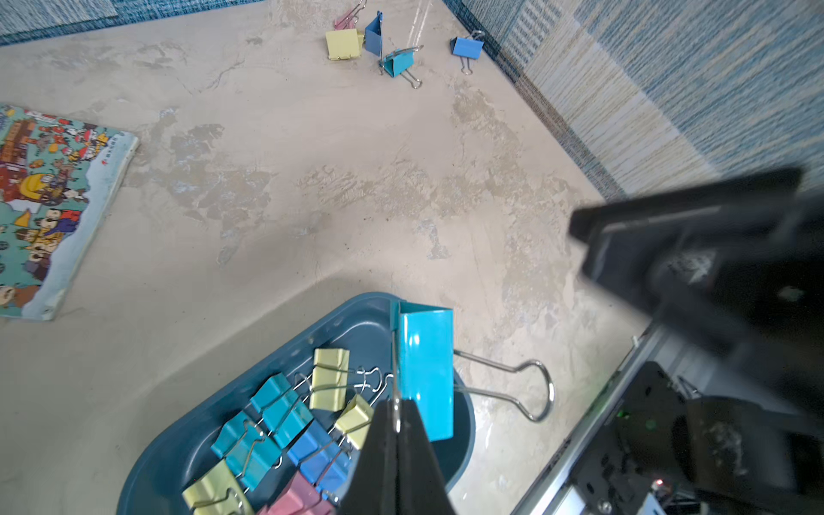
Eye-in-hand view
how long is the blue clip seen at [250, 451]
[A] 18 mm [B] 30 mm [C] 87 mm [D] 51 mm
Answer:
[D] 51 mm
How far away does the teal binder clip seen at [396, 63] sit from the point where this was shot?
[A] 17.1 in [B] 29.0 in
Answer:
[A] 17.1 in
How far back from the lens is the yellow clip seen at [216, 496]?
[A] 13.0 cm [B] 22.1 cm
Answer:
[B] 22.1 cm
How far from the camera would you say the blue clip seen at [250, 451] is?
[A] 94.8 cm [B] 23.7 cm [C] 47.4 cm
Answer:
[B] 23.7 cm
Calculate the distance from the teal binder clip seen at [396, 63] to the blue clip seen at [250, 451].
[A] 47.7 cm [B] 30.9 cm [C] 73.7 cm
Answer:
[A] 47.7 cm
